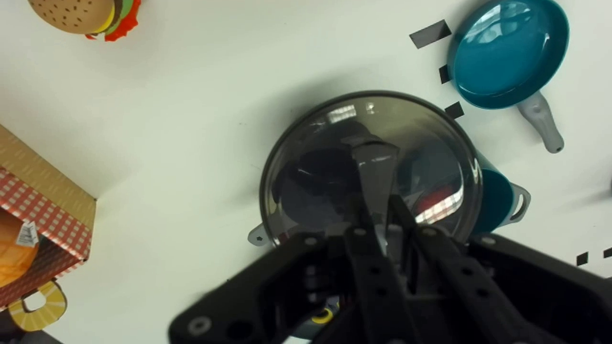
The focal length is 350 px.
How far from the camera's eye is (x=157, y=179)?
0.436m

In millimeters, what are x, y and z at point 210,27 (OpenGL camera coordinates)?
(-95, 142, -343)

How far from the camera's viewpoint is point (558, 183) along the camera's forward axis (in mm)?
484

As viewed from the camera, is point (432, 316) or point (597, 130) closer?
point (432, 316)

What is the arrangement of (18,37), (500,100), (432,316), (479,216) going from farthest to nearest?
(479,216)
(500,100)
(18,37)
(432,316)

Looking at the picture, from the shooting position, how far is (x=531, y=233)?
21.05 inches

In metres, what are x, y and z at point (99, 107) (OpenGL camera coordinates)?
(-0.225, 0.071, -0.379)

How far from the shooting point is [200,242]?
500 mm

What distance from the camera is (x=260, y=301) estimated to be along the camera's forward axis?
0.093 meters

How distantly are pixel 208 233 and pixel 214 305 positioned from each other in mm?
420

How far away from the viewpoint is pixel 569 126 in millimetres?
435

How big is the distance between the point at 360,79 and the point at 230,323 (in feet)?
1.103

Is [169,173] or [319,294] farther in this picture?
[169,173]

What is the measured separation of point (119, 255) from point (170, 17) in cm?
34.4

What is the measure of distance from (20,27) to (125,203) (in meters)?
0.216

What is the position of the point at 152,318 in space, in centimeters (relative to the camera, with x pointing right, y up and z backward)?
(-26.1, -24.6, -59.0)

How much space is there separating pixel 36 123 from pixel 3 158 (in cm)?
4.9

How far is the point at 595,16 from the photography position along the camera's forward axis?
0.363 m

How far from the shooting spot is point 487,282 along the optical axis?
0.306ft

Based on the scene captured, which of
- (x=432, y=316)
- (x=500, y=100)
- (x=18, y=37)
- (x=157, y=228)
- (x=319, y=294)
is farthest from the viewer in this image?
(x=157, y=228)

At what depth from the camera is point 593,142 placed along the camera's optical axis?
45.0cm

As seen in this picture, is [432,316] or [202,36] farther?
[202,36]

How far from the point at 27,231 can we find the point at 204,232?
7.88 inches
